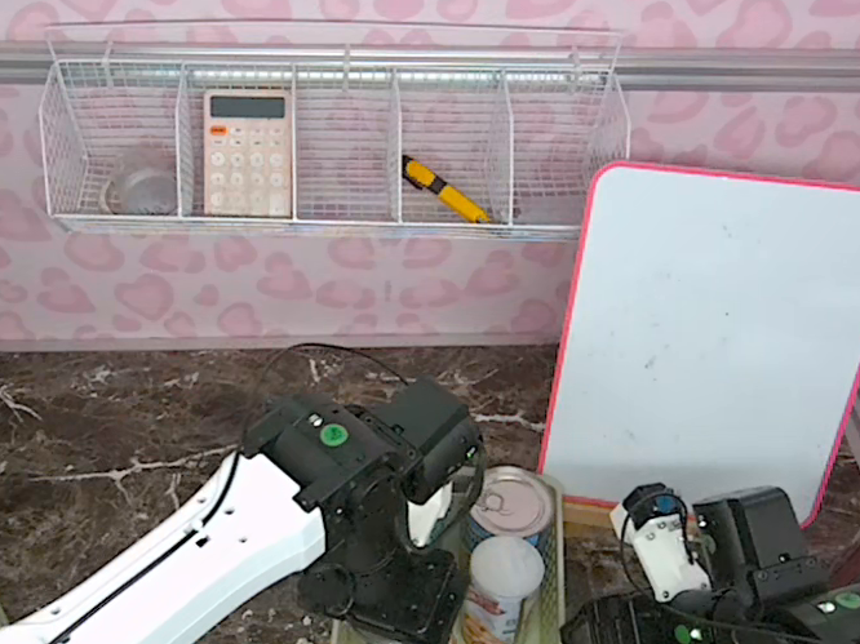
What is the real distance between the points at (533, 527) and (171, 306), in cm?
56.5
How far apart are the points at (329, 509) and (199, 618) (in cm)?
8.9
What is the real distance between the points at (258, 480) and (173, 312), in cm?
76.2
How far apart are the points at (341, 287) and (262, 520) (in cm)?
74.0
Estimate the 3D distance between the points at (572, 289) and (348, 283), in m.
0.359
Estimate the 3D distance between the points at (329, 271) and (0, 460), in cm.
45.1
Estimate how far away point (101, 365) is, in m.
1.221
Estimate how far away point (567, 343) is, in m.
0.946
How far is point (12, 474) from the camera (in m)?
1.110
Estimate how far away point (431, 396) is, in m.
0.614
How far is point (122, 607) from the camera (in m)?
0.480
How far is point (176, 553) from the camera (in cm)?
49.5
